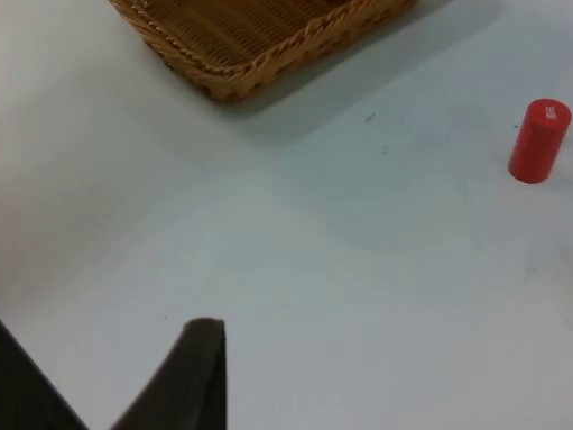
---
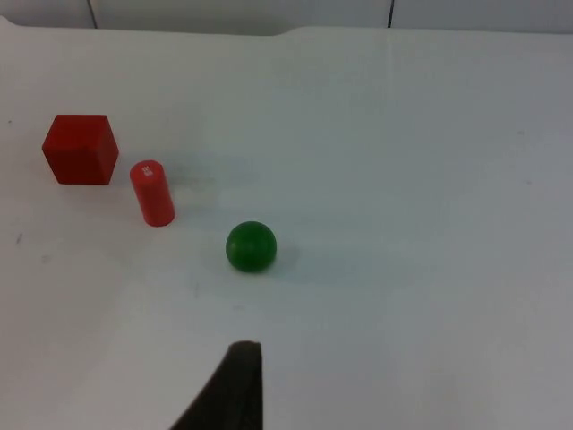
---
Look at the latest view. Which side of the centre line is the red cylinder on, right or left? left
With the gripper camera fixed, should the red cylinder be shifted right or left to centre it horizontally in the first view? left
